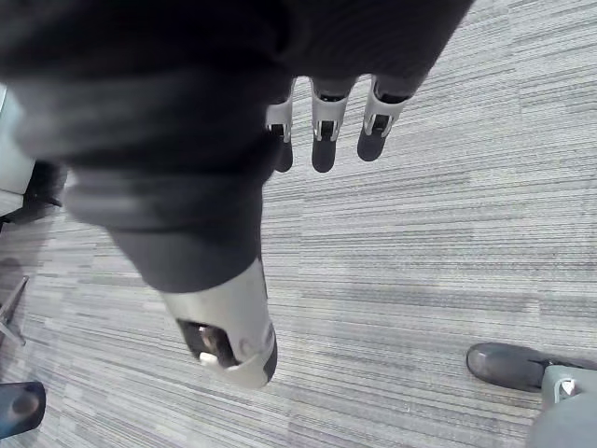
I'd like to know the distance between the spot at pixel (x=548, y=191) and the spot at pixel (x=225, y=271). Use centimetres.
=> 63.8
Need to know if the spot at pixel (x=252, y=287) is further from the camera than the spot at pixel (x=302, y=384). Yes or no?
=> no
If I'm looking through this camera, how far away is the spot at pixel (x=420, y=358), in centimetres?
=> 51.9
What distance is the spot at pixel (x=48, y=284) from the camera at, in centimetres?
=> 153.5
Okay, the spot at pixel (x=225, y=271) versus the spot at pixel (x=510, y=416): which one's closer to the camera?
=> spot at pixel (x=225, y=271)
